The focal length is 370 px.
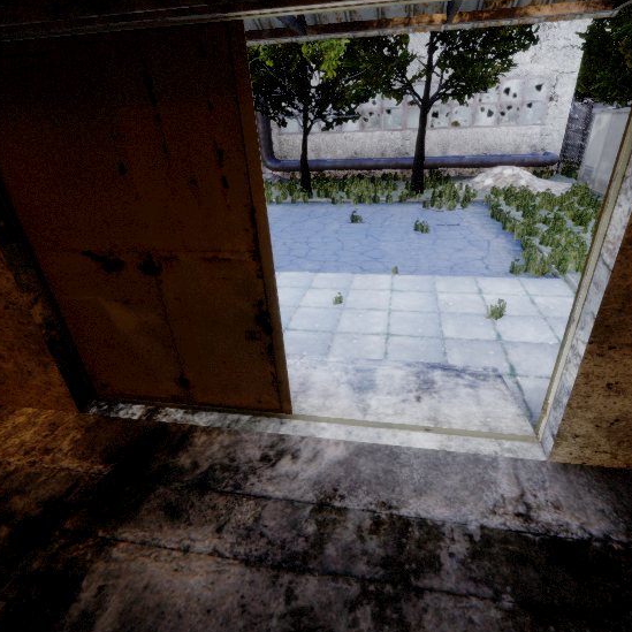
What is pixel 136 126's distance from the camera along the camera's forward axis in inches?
130

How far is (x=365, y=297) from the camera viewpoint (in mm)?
8293

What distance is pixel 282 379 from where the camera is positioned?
4316mm

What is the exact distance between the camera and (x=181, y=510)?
3565 mm

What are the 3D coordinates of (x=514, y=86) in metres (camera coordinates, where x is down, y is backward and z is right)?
(-18.69, -29.20, 16.19)

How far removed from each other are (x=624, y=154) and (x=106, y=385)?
595 centimetres

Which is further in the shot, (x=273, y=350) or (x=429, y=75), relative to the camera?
(x=429, y=75)

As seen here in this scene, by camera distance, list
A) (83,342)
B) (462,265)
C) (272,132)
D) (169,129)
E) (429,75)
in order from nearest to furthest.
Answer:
(169,129) < (83,342) < (462,265) < (429,75) < (272,132)

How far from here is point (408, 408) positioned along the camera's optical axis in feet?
15.3

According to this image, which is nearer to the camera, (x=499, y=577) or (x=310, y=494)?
(x=499, y=577)

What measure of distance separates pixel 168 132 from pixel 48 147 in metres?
1.25

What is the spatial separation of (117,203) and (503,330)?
633cm

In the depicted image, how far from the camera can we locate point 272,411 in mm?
4602

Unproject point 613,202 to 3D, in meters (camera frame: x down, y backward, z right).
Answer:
(-0.87, -2.70, 2.28)

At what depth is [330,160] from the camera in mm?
22418

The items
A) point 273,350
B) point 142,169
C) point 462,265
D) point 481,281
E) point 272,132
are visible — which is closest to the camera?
point 142,169

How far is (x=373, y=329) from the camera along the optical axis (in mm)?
7029

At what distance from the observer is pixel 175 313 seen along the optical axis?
13.7 feet

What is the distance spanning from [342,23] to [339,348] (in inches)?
178

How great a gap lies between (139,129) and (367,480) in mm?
3881

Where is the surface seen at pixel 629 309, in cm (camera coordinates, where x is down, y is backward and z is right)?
(-6, -280, 250)

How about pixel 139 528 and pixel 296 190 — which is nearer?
pixel 139 528

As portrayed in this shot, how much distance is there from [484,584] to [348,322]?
4.99m
